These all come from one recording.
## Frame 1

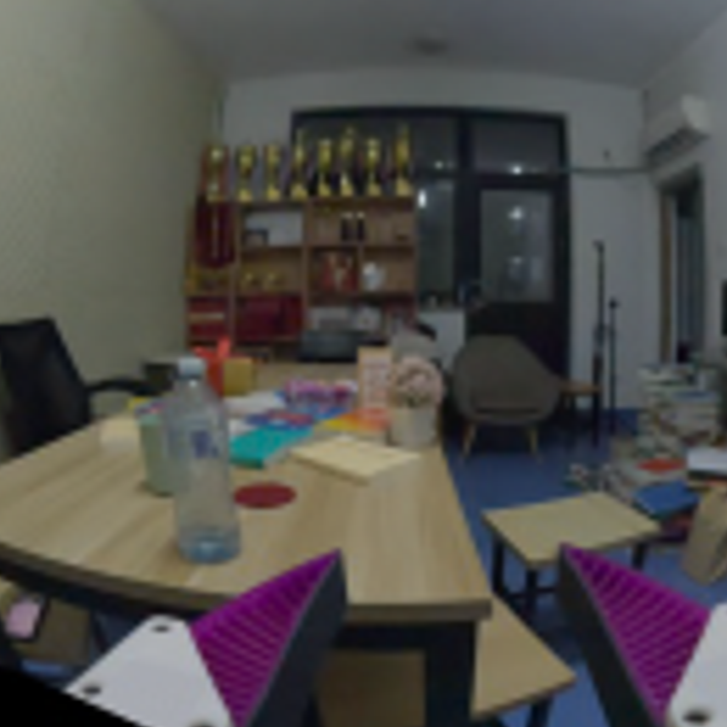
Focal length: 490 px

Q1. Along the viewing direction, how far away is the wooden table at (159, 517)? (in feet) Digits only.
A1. 1.9

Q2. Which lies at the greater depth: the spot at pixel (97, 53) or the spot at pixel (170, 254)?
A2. spot at pixel (170, 254)

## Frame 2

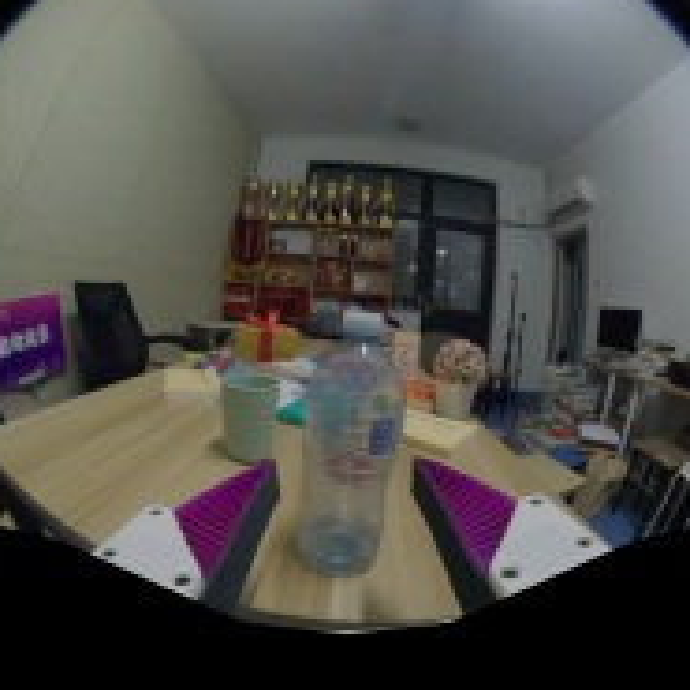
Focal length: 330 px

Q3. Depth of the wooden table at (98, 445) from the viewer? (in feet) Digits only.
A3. 1.1

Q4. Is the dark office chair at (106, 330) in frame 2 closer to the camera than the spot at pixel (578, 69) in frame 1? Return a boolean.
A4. true

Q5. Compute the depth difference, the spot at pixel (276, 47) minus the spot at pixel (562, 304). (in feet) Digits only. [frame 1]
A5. -2.0

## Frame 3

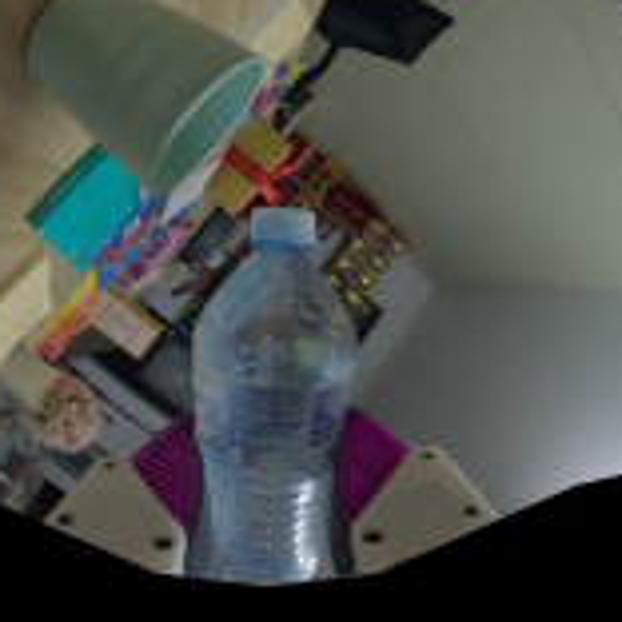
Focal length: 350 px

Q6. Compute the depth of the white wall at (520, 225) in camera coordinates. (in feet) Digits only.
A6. 7.1

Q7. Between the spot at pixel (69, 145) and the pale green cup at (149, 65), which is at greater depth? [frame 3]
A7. spot at pixel (69, 145)

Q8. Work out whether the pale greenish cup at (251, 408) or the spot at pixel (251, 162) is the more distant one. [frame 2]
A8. spot at pixel (251, 162)

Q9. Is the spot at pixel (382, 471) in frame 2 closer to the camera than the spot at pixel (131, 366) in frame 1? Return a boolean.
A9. true

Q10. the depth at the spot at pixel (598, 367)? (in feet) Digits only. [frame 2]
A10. 6.5

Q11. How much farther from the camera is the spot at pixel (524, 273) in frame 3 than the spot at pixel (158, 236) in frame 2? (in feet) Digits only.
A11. 1.4

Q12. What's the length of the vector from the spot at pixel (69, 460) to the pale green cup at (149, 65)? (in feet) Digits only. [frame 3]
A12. 12.4

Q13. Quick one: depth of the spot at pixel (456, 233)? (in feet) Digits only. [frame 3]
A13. 9.3

